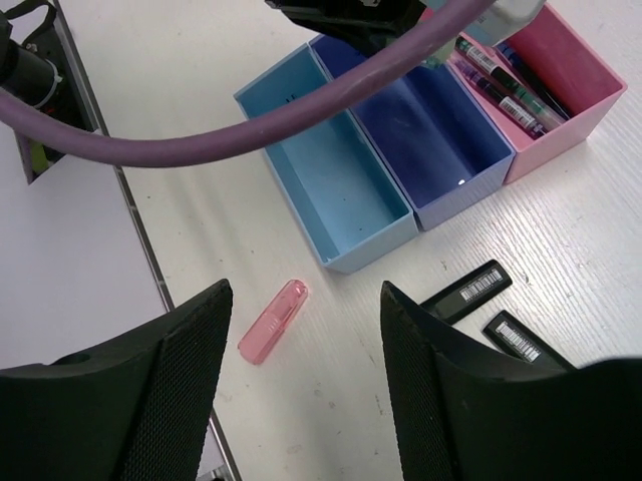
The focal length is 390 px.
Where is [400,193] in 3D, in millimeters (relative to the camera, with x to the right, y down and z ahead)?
(55, -36, 270)

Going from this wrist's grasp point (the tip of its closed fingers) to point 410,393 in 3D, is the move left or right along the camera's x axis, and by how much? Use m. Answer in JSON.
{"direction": "right", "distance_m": 0.029}

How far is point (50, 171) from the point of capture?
19.11 inches

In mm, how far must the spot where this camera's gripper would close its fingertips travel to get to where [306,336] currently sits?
209

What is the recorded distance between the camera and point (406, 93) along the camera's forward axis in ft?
1.164

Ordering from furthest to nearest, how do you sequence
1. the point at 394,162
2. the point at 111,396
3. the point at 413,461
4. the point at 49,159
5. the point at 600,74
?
the point at 49,159, the point at 394,162, the point at 600,74, the point at 413,461, the point at 111,396

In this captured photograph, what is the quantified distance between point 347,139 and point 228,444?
300mm

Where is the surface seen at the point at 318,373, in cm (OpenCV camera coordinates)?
(-0.2, 11.0, 34.0)

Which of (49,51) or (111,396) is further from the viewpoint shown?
(49,51)

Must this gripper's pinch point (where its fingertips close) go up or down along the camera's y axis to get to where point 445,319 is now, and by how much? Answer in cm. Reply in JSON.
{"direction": "down", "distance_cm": 4.0}

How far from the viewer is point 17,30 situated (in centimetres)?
55.3

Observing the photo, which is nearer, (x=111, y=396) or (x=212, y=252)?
(x=111, y=396)

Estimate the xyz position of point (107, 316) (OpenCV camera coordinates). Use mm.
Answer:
(-229, 75, 418)

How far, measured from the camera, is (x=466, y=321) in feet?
1.017

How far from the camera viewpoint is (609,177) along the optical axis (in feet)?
0.973

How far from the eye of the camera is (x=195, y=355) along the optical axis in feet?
0.348

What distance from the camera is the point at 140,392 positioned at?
0.246ft

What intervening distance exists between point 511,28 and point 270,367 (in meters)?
0.307

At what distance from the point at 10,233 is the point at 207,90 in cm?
31.4

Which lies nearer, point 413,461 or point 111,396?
point 111,396

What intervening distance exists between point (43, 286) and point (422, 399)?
0.508 metres

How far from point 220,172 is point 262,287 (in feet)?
0.427

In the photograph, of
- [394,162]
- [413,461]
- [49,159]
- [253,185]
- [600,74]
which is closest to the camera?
[413,461]

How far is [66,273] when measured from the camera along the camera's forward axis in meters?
0.448

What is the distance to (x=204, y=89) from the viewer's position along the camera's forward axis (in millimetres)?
433

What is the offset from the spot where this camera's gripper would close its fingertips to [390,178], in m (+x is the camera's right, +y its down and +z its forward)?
(0.055, -0.064, 0.125)

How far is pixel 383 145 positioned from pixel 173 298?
0.256 metres
